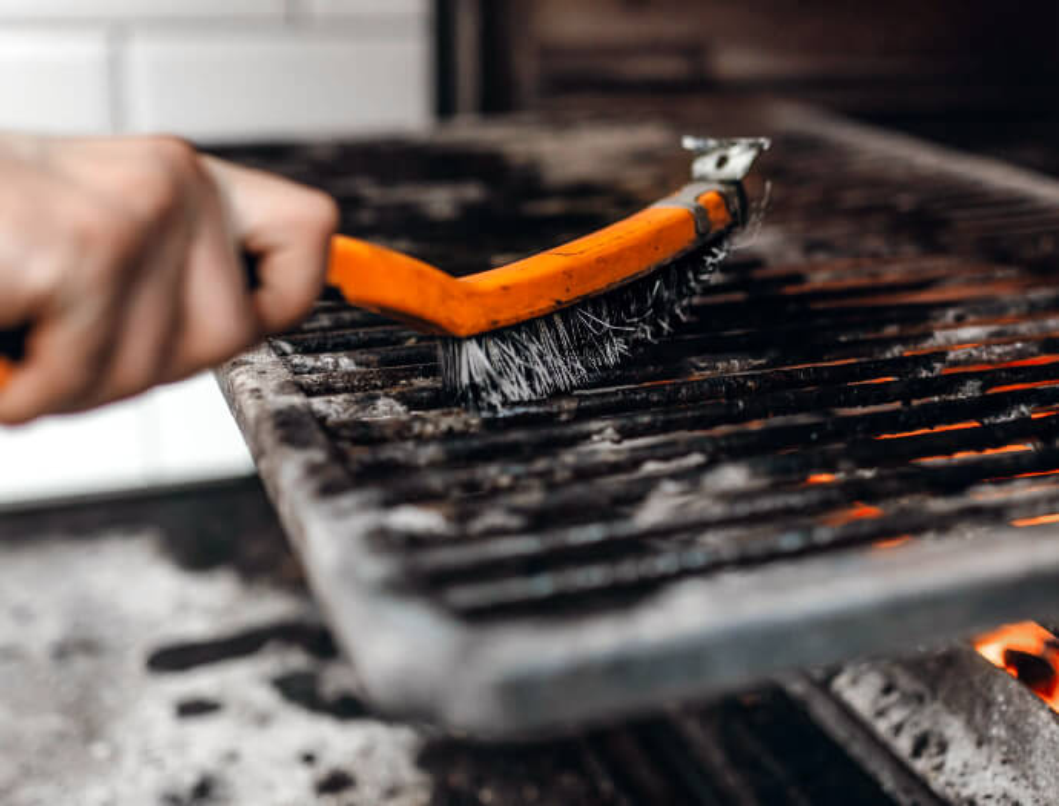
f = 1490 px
[request] Camera distance of the grill brush seen at (562, 287) in cm?
[reply] 64.9cm.
[request] Camera distance of the orange brush handle seen at (530, 274) in cm?
[reply] 63.8cm.
[request] Camera distance of point (682, 422) in cm?
[reply] 61.7cm.
[request] Camera distance of point (956, 476) in cm?
[reply] 56.6cm.
[request] Camera distance of point (740, 407) in cm?
[reply] 62.7cm.
[request] Camera distance of point (553, 499) in cm?
[reply] 55.1cm.
[request] So how far is the grill brush seen at (562, 287) from the orange brush handle seen at (530, 274) in cm?
[reply] 1.9cm.
